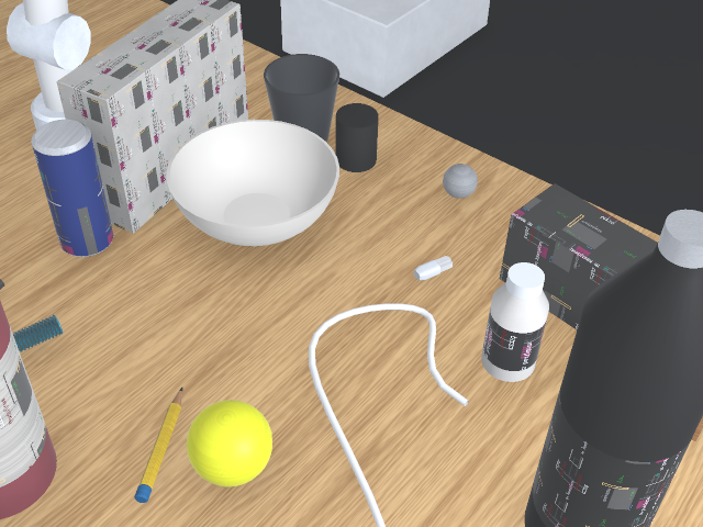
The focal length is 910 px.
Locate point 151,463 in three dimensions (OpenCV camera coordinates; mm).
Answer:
(-159, 159, 727)

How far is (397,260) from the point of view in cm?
91.4

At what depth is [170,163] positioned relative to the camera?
3.013ft

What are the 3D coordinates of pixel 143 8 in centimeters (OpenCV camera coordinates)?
(-28.8, -35.4, 126.6)

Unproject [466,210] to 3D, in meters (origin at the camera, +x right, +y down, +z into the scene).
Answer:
(0.122, -0.057, 0.971)

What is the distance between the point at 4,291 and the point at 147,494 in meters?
0.283

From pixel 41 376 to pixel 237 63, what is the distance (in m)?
0.397

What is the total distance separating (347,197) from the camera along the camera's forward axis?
98.3cm

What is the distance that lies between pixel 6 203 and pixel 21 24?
18.9 centimetres

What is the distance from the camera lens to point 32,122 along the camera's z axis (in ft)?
3.510

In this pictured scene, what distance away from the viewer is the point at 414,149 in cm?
104.6

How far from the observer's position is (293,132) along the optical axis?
97.1 centimetres

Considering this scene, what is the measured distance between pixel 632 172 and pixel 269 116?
4.218ft

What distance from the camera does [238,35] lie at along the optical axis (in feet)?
3.187

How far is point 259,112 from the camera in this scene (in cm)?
109.3

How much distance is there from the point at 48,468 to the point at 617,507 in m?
0.429

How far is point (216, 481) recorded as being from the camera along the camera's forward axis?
694 millimetres

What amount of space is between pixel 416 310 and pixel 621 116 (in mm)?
1612
